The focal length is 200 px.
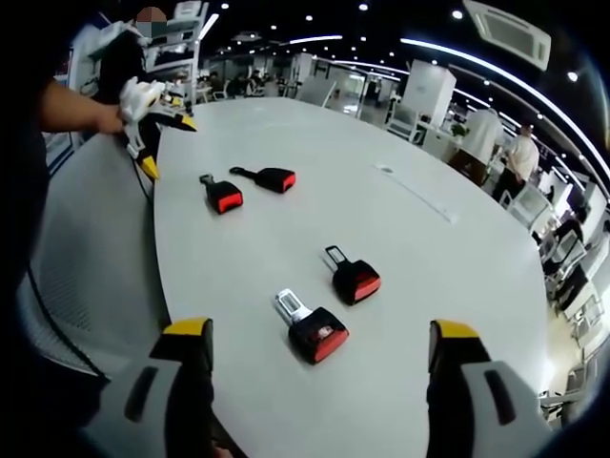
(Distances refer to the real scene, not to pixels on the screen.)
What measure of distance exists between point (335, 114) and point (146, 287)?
138.4cm

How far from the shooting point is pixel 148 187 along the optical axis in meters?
0.34

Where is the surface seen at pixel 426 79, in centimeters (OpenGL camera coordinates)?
(274.7, 369.6, -314.7)

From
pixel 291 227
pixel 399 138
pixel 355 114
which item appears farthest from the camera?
pixel 355 114

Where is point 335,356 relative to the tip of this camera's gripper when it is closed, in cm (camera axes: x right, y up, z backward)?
(2.2, -6.7, -5.9)

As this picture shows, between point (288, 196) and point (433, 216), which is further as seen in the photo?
point (433, 216)

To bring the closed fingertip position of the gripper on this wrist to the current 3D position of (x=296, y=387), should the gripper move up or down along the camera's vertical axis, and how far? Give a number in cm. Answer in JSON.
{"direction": "down", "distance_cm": 8.7}

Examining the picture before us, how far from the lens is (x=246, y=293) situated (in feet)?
0.73

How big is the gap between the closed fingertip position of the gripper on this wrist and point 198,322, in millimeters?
77

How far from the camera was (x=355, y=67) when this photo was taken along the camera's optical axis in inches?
174.23

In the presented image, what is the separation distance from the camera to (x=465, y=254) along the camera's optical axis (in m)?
0.34

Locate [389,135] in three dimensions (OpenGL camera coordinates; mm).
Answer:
(434, 548, -970)

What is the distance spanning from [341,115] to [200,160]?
3.463 ft

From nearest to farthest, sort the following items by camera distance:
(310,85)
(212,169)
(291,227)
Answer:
(291,227), (212,169), (310,85)

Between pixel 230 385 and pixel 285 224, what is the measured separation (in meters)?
0.24

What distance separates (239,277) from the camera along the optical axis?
0.779 feet

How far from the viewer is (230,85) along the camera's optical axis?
384.0cm

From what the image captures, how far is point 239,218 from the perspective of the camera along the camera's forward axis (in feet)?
1.03

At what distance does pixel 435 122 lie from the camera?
3638 millimetres

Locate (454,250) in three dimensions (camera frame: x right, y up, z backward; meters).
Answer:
(0.296, -0.033, -0.342)

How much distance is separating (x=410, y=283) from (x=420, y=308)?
0.139 feet

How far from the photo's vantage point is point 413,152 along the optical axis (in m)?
0.83

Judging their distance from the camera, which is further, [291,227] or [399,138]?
[399,138]

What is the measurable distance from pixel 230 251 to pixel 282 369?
0.17m

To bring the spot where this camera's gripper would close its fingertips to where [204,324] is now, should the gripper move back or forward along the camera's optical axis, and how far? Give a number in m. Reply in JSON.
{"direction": "back", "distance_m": 0.049}

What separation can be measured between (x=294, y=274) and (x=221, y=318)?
107mm

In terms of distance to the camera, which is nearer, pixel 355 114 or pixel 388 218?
pixel 388 218
